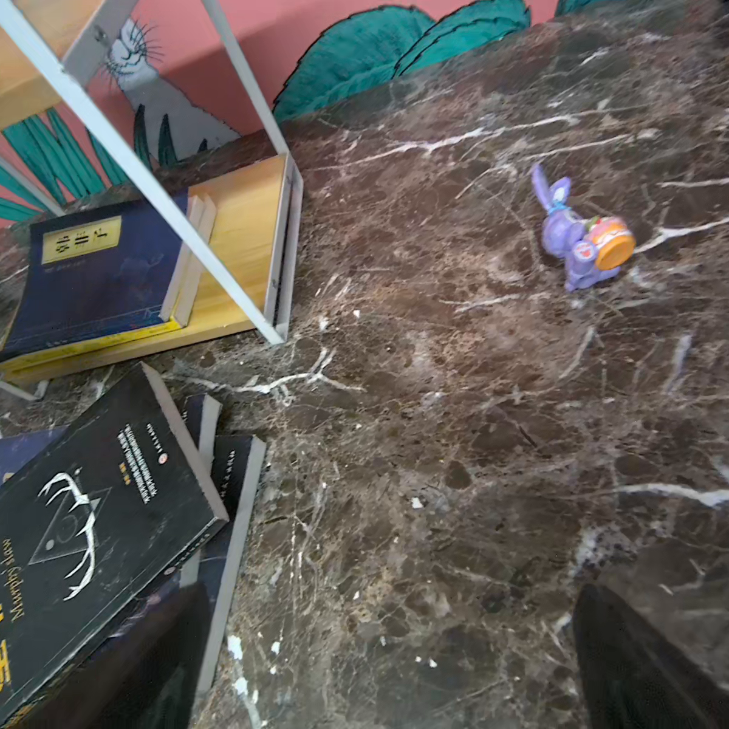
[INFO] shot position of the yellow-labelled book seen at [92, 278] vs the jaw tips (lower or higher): higher
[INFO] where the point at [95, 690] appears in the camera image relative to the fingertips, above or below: below
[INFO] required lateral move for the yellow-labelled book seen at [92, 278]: left
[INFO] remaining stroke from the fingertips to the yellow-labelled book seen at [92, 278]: 30.2 centimeters
